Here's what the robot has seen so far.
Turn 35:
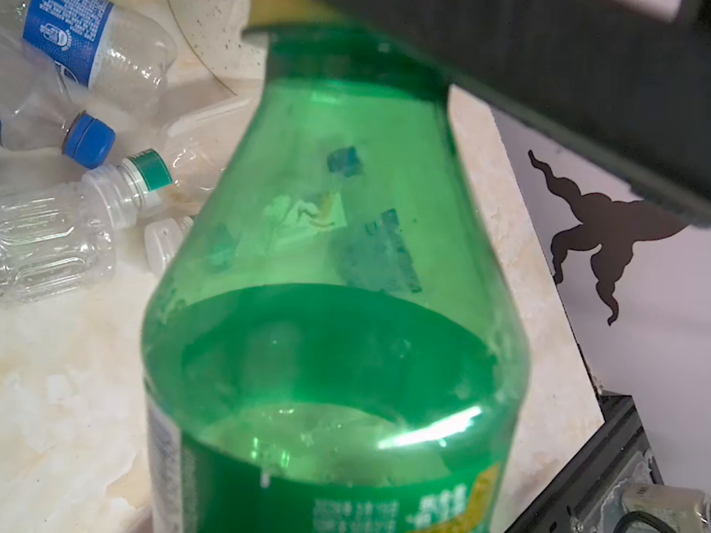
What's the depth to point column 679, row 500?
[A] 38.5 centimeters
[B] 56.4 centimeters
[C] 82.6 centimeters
[B] 56.4 centimeters
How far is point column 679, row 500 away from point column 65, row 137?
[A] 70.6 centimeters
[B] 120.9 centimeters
[A] 70.6 centimeters
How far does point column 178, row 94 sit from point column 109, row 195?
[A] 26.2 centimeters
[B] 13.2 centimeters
[B] 13.2 centimeters
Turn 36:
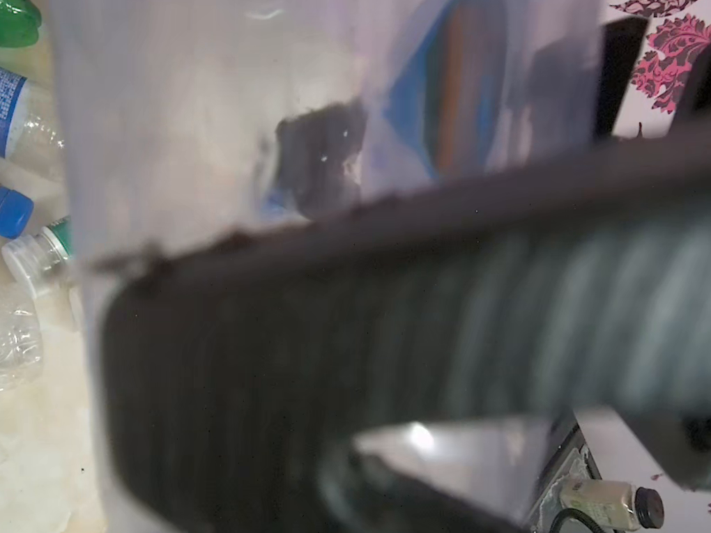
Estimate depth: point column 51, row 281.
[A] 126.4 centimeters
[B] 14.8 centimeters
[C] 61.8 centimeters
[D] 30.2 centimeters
[D] 30.2 centimeters
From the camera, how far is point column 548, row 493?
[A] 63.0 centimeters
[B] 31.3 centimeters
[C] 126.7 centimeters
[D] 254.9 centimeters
[A] 63.0 centimeters
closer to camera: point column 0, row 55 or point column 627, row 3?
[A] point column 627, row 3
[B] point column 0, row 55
[B] point column 0, row 55
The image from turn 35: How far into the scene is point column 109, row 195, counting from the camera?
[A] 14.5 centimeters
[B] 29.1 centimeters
[B] 29.1 centimeters
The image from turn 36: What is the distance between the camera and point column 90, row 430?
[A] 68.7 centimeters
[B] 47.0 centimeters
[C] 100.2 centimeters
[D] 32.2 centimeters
[D] 32.2 centimeters
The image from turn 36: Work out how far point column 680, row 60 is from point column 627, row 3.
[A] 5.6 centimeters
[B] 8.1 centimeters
[B] 8.1 centimeters
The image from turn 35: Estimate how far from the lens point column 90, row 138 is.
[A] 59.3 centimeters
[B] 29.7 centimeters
[B] 29.7 centimeters
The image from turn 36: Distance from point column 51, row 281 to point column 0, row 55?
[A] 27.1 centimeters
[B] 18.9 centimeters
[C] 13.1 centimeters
[B] 18.9 centimeters
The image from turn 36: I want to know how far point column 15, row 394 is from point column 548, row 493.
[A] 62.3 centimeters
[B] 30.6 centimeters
[A] 62.3 centimeters
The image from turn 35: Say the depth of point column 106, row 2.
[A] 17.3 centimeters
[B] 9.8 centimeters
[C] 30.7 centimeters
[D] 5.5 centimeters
[C] 30.7 centimeters
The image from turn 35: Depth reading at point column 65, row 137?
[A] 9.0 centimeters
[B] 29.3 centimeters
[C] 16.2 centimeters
[B] 29.3 centimeters
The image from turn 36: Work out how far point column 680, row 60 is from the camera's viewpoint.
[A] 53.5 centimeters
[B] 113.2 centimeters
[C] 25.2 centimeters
[A] 53.5 centimeters
